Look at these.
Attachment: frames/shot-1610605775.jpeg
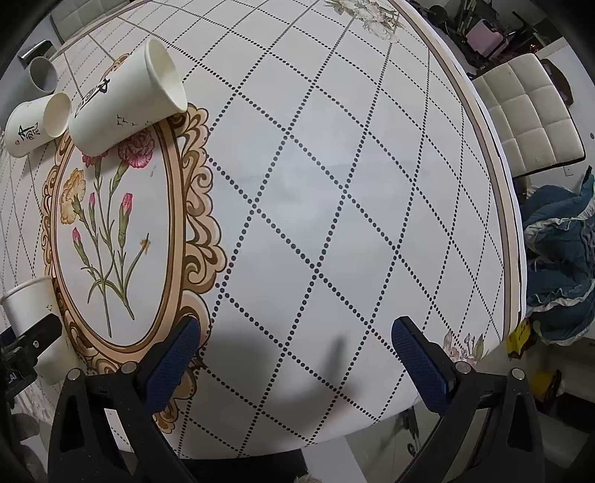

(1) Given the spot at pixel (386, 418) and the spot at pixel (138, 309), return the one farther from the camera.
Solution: The spot at pixel (386, 418).
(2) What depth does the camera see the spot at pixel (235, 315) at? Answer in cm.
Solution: 15.5 cm.
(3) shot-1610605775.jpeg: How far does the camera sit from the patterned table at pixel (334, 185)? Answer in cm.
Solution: 16.5 cm.
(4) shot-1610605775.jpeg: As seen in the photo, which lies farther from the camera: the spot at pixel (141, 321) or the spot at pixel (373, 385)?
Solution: The spot at pixel (373, 385).
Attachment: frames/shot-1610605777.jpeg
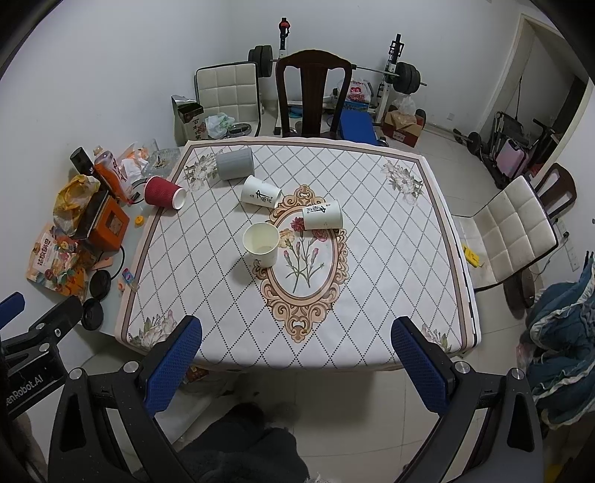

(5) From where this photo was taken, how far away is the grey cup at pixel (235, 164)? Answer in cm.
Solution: 58.1 cm.
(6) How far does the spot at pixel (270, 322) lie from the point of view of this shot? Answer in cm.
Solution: 45.7 cm.
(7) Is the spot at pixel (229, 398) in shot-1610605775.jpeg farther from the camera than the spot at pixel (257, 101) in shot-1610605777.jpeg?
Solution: No.
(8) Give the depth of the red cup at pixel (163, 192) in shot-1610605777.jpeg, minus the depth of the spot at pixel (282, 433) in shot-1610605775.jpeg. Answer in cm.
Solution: 37.7 cm.
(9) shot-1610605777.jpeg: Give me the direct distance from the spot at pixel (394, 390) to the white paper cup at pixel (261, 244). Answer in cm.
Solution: 107.5 cm.
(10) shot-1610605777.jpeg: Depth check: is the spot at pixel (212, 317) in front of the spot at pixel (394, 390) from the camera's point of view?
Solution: Yes.
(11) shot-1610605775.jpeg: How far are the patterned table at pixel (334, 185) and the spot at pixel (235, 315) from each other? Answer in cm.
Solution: 11.9 cm.
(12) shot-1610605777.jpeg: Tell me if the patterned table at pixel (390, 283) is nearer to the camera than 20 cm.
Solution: No.
